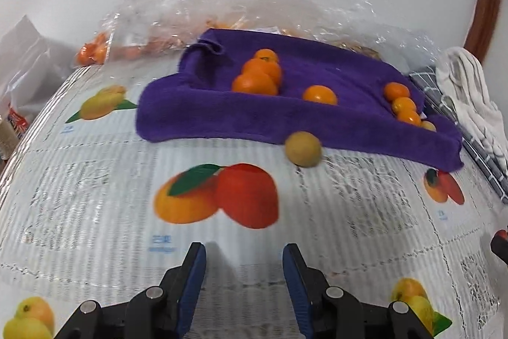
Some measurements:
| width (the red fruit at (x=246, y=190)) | 0.042 m |
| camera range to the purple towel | 0.160 m |
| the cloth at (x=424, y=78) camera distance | 0.306 m |
